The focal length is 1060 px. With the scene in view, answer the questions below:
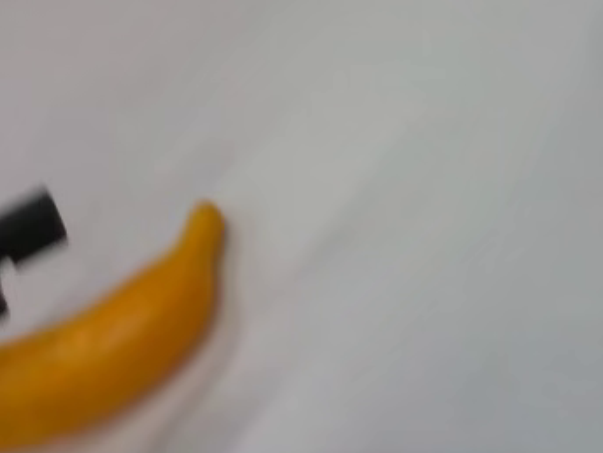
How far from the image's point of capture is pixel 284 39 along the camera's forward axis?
18.62 inches

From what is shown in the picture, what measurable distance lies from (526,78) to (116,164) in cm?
18.2

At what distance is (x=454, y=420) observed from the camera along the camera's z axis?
0.33m

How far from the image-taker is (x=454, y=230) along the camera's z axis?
0.37 m

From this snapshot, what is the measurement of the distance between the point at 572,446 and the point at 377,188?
12.8 cm

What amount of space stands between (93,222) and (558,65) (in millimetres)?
203

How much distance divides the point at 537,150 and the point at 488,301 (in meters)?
0.06

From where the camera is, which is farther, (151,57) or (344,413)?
(151,57)

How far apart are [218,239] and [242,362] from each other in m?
0.06

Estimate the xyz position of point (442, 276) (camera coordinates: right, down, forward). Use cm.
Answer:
(4.9, 1.7, 36.5)

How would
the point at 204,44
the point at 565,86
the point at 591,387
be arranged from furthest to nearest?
1. the point at 204,44
2. the point at 565,86
3. the point at 591,387

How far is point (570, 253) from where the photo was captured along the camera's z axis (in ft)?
1.15

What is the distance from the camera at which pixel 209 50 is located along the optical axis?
1.610 ft

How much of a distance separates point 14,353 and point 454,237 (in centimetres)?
16.6

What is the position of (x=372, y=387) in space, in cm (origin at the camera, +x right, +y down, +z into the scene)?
(2.3, 5.3, 35.0)

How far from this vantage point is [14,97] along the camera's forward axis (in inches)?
20.83

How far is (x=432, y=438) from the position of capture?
331 millimetres

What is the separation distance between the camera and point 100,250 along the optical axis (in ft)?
1.46

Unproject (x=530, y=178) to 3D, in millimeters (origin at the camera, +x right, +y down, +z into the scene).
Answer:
(81, -17, 374)

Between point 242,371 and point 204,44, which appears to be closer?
point 242,371

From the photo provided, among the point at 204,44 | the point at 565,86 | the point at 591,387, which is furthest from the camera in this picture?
the point at 204,44

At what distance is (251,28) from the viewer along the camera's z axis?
48.7 cm

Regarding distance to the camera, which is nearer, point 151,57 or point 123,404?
point 123,404
